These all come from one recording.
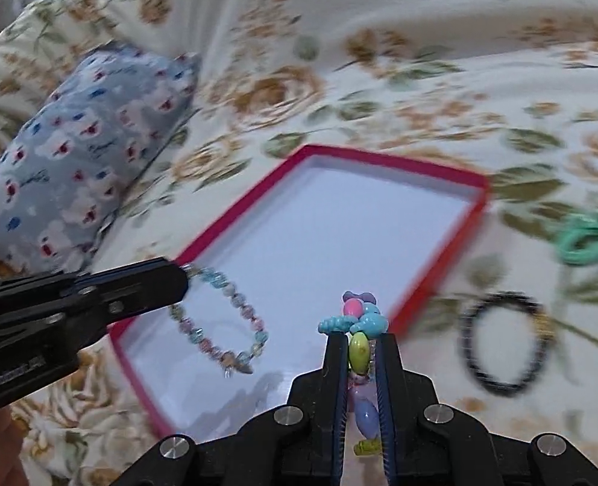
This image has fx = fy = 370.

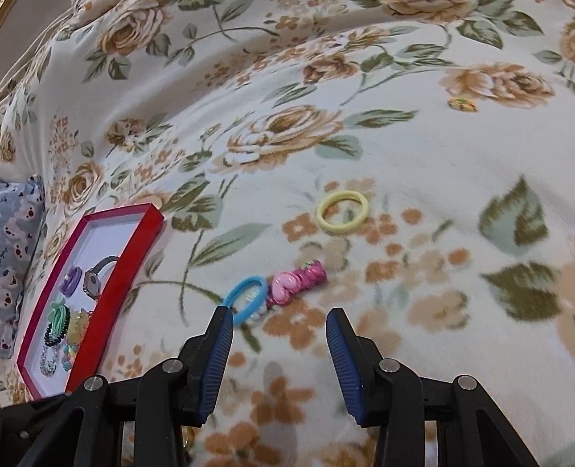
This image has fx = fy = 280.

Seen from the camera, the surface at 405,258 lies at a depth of 15.9 cm.
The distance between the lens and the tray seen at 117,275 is 24.9 cm.
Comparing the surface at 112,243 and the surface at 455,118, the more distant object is the surface at 112,243.
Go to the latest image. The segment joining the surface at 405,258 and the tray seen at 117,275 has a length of 27.1 cm.
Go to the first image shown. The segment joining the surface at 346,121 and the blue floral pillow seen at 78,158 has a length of 47.0 cm.
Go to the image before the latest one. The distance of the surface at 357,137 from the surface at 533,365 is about 34.9 cm.
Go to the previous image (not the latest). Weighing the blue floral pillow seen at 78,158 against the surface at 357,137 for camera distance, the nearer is the surface at 357,137.
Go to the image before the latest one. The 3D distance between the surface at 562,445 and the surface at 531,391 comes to 13.8 cm.
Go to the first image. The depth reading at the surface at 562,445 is 5.2 cm.
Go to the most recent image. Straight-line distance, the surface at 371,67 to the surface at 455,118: 17.2 cm.
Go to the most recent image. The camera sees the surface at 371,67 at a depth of 31.9 cm.
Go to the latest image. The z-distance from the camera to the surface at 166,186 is 36.2 cm.
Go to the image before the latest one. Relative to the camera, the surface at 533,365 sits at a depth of 17.2 cm.
